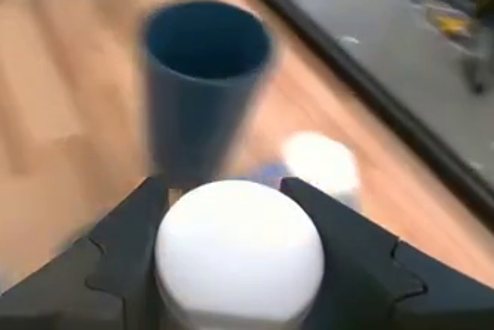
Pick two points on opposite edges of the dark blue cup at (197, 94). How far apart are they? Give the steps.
Real size ≈ 6.2 cm
Edges: (147, 94), (252, 94)
Apparent size = 252 - 147 = 105 px
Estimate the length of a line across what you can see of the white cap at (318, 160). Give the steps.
Real size ≈ 3.1 cm
Edges: (284, 142), (359, 182)
Apparent size = √((359 - 284)² + (182 - 142)²) = 85 px
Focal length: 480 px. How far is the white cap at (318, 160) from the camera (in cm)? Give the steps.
Distance = focal length · real size / apparent size = 480 · 3.1 / 85 = 17.5 cm
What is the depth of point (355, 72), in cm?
46.3
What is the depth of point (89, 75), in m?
0.438
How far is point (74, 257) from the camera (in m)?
0.068
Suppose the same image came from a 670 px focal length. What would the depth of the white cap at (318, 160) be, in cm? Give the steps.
Distance = focal length · real size / apparent size = 670 · 3.1 / 85 = 24.4 cm
